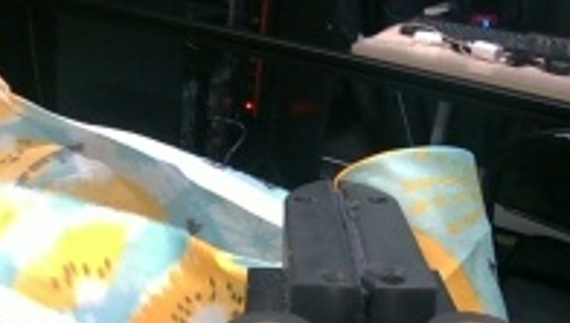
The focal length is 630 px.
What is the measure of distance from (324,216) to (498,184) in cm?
88.7

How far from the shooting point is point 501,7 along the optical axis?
5.334ft

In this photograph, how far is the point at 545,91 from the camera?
1127 mm

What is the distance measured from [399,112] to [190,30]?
0.938 m

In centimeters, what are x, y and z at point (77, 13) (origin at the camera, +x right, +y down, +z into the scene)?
(-44.2, -31.4, 135.5)

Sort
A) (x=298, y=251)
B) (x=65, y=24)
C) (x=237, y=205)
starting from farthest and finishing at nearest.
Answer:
(x=65, y=24), (x=237, y=205), (x=298, y=251)

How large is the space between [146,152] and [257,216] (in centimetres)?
4.4

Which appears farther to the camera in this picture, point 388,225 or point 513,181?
point 513,181

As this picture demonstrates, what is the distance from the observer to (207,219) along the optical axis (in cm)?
18.1

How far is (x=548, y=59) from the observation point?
1.291m

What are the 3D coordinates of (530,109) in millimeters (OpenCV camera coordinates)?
(401, -85, 1039)

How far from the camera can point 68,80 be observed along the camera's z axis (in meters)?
1.628

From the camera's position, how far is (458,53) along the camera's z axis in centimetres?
131.2

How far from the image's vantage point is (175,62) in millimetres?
1664

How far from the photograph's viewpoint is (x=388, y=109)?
6.743ft

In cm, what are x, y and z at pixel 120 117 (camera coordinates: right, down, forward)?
(-44.2, -11.6, 170.4)

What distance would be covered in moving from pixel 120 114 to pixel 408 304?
169.1 cm

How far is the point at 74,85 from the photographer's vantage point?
5.370 feet

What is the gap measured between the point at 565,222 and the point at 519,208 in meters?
0.069

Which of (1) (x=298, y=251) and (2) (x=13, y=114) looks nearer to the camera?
(1) (x=298, y=251)

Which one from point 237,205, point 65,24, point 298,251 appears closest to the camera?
point 298,251

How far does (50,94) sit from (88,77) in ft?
0.343

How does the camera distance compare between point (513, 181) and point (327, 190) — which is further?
point (513, 181)
